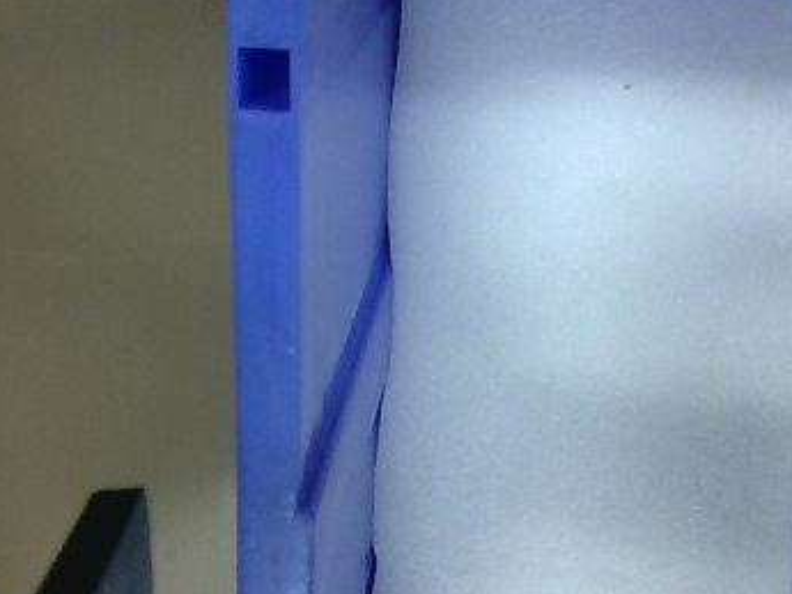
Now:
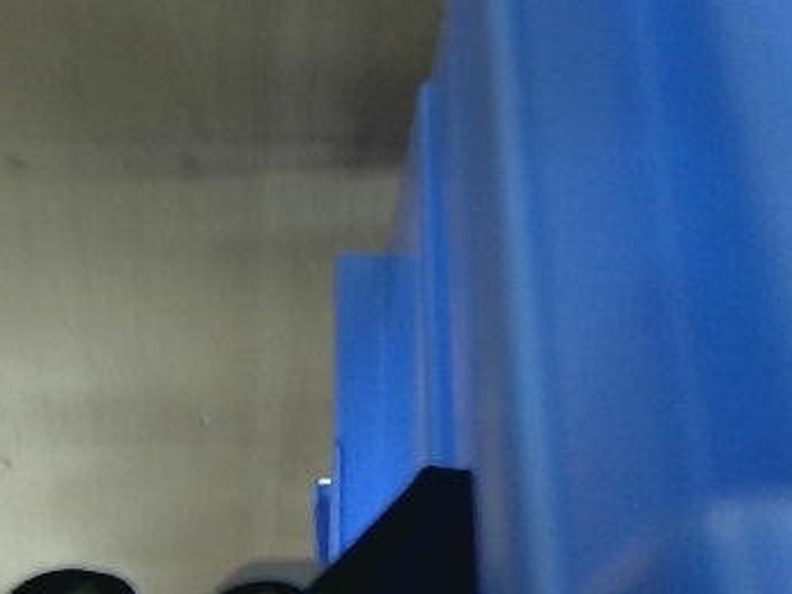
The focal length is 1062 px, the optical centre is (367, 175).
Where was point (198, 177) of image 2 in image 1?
out of view
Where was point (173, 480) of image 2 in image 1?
out of view
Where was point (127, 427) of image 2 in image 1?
out of view
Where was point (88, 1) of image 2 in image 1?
out of view
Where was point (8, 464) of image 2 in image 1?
out of view
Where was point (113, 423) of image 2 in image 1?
out of view
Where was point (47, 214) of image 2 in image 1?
out of view
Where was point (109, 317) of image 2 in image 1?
out of view
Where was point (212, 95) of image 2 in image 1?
out of view
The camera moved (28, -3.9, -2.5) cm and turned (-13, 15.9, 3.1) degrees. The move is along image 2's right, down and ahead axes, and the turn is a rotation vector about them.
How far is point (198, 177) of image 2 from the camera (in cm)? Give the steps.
Same point in image 1: out of view, so can't triangulate
Depth ~ 38.3 cm
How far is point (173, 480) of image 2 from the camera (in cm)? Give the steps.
Same point in image 1: out of view, so can't triangulate
Depth ~ 45.8 cm
